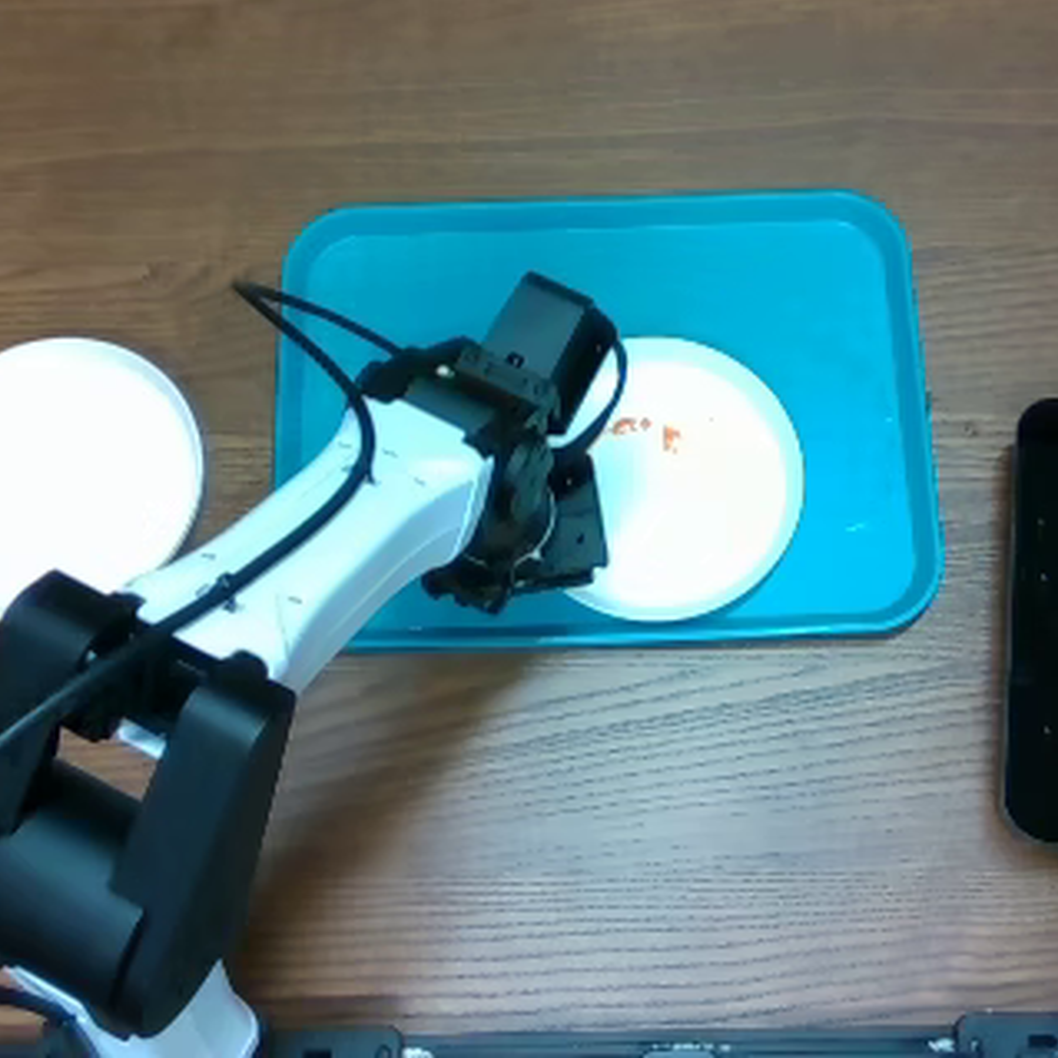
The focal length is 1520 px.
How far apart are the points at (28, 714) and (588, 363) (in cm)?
34.7
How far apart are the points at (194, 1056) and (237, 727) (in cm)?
25.6
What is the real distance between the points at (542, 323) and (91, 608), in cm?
29.5
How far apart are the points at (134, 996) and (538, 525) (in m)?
0.354
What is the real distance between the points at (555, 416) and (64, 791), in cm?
31.2
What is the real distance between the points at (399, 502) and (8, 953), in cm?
20.1
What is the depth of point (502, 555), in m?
0.764
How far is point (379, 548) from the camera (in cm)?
55.0
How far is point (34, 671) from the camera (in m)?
0.460
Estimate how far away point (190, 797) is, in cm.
45.0
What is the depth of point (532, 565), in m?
0.799
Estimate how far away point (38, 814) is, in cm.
47.4
